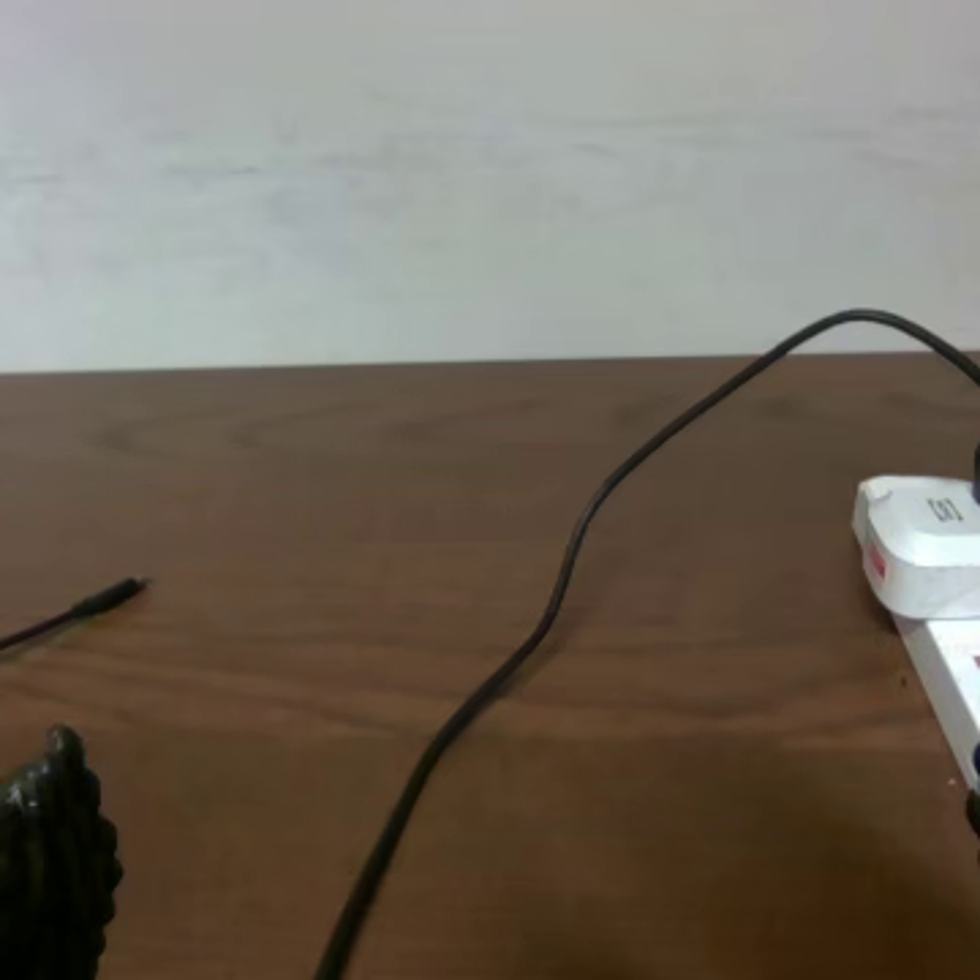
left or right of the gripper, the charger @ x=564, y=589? right
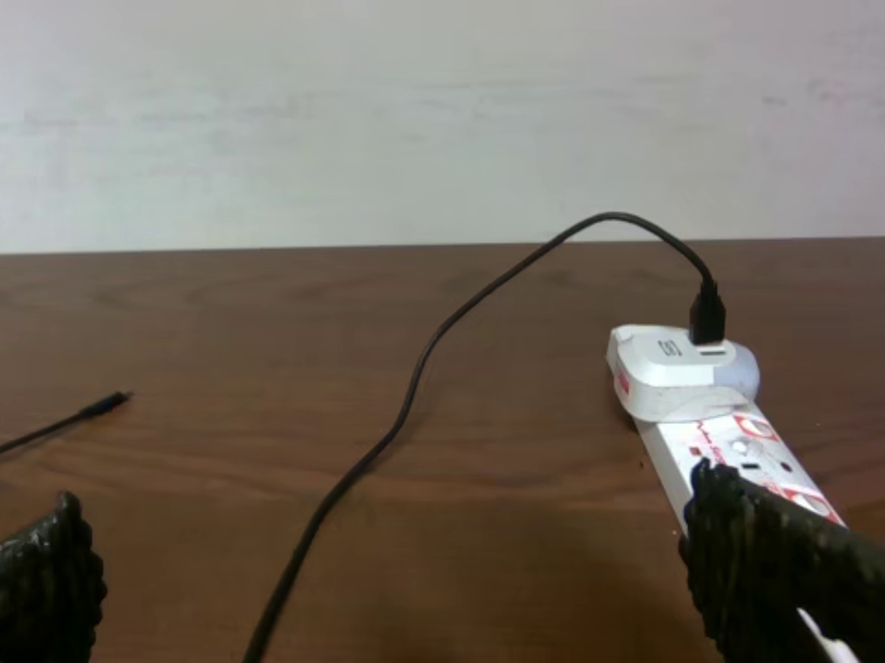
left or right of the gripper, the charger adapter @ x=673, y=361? right
